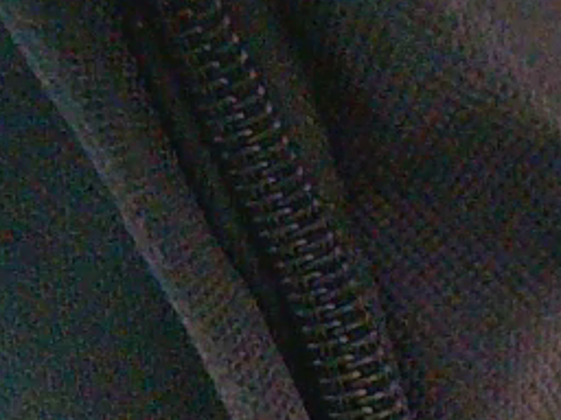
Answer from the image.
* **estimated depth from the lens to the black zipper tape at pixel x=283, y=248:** 8.1 centimeters
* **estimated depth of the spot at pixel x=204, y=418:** 11.8 centimeters
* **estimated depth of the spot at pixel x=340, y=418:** 7.8 centimeters
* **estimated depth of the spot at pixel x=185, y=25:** 8.3 centimeters
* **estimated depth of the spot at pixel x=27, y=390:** 12.3 centimeters
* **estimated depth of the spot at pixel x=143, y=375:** 12.0 centimeters
